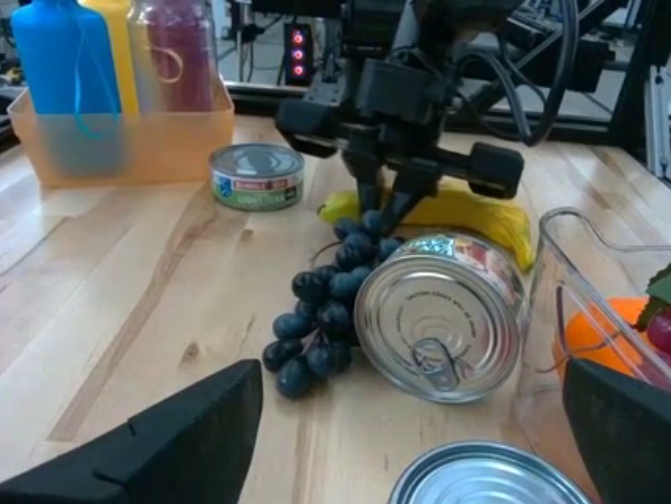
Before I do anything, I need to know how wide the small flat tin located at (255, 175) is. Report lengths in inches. 3.2
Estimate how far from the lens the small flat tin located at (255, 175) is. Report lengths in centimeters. 44.4
